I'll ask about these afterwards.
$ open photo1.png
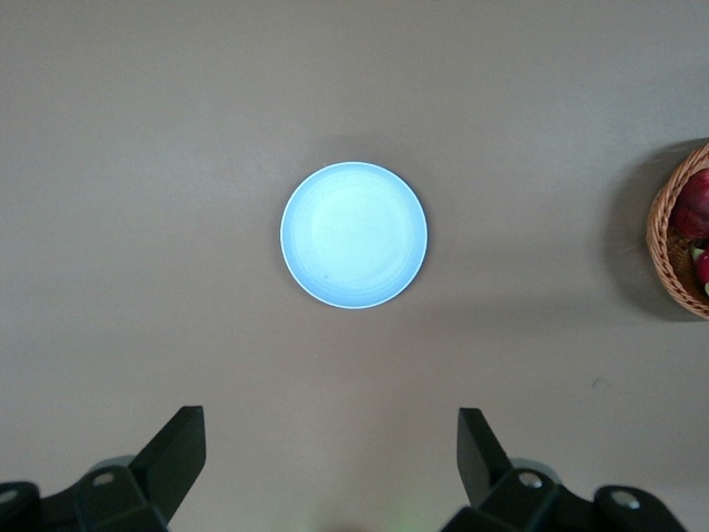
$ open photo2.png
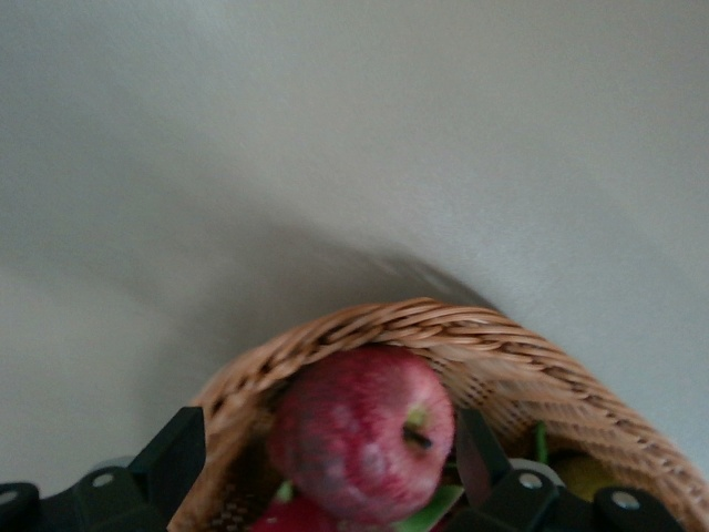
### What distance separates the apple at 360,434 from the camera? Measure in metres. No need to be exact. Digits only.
0.17

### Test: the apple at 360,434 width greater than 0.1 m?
no

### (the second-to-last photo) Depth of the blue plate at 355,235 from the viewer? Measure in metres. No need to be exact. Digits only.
0.60

